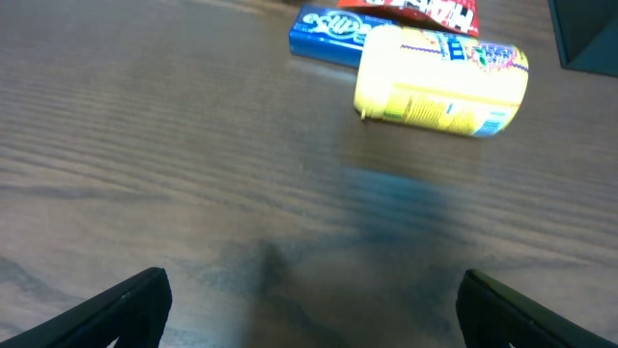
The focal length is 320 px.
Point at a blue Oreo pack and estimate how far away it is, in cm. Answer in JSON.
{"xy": [329, 30], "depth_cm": 23.0}
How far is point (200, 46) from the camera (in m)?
0.253
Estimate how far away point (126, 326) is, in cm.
7.5
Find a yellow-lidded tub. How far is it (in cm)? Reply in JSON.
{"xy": [442, 80], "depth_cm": 17.4}
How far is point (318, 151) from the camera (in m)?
0.209
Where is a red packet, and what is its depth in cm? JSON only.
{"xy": [451, 14], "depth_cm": 24.6}
